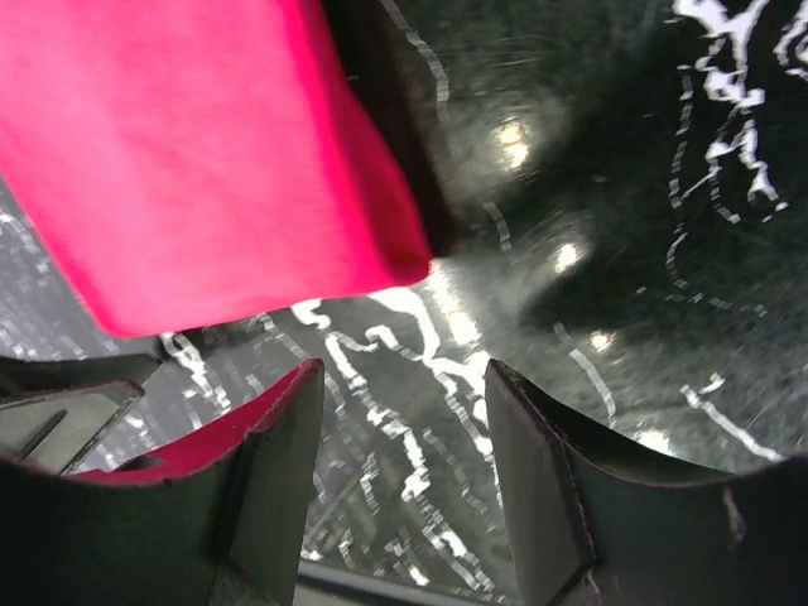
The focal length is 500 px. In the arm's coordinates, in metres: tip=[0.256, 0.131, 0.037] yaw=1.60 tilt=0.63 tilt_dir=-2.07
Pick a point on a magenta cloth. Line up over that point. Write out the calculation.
Magenta cloth: pixel (147, 211)
Where the gripper would land: (450, 324)
Gap right in the picture ≈ -0.126 m
Gap up in the picture ≈ 0.024 m
Picture right, in the arm's axes = (cos(yaw), sin(yaw)) = (cos(1.60), sin(1.60)) = (-0.029, 1.000)
Picture up, in the arm's axes = (-sin(yaw), cos(yaw)) = (-1.000, -0.029)
Move = gap right × picture right + gap up × picture up = -0.126 × (-0.029, 1.000) + 0.024 × (-1.000, -0.029) = (-0.020, -0.127) m
Target = tip + move = (0.256, 0.131) + (-0.020, -0.127) = (0.236, 0.004) m
Distance to move = √((-0.020)² + (-0.127)²) = 0.129 m
Lined up to begin with (within 0.02 m)? 0.129 ≥ 0.02, so no
